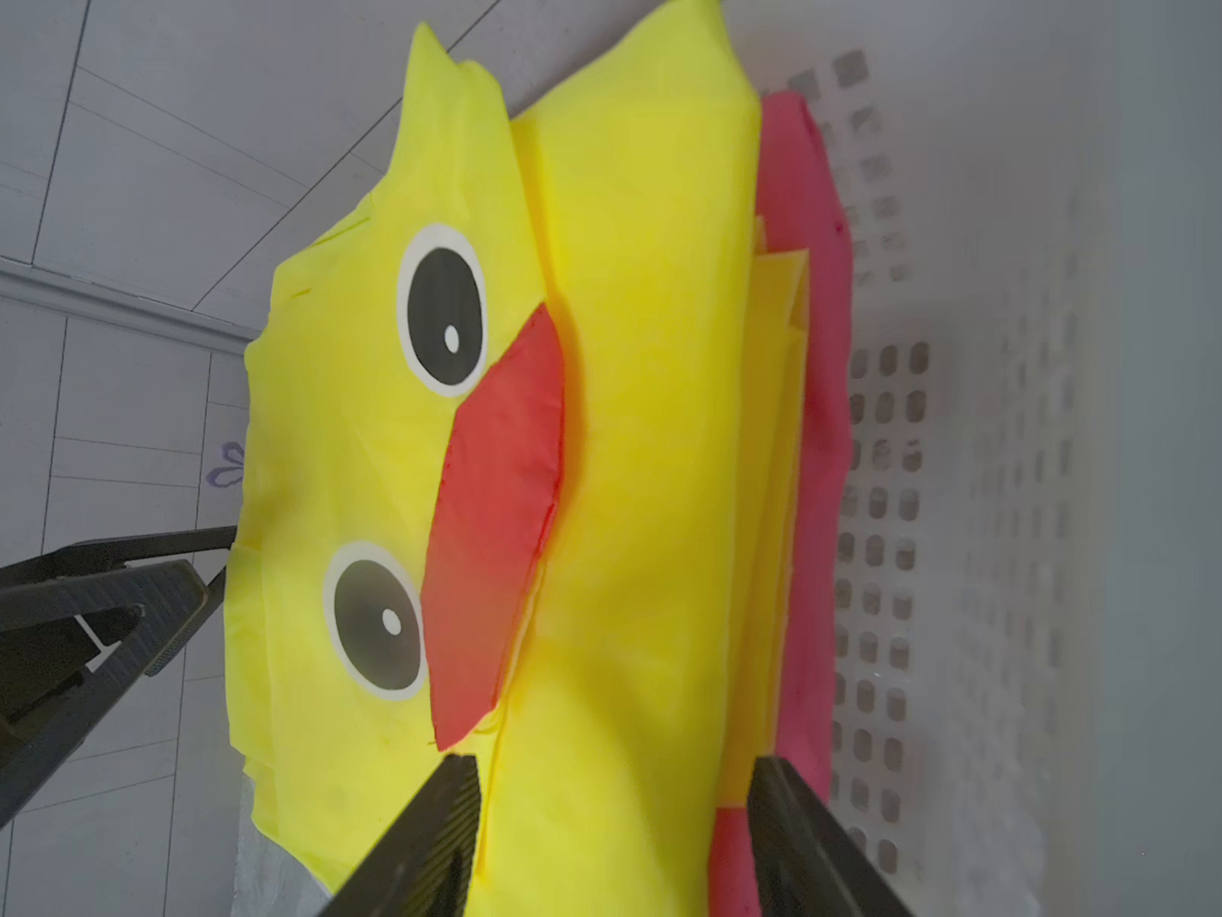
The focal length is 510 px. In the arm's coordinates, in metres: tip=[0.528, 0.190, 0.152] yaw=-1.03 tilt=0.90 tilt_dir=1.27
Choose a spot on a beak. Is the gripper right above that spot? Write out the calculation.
Beak: pixel (504, 453)
Spot straight below the gripper: (646, 758)
Error right in the picture ≈ -0.034 m
Error up in the picture ≈ 0.060 m
Picture right, in the arm's axes = (cos(yaw), sin(yaw)) = (cos(-1.03), sin(-1.03)) = (0.515, -0.857)
Picture up, in the arm's axes = (-sin(yaw), cos(yaw)) = (0.857, 0.515)
Move = error right × picture right + error up × picture up = -0.034 × (0.515, -0.857) + 0.060 × (0.857, 0.515) = (0.034, 0.060) m
Goal = tip + move = (0.528, 0.190) + (0.034, 0.060) = (0.562, 0.250) m
Length of the move = √(0.034² + 0.060²) = 0.069 m
Lined up (within 0.02 m)? 0.069 ≥ 0.02, so no
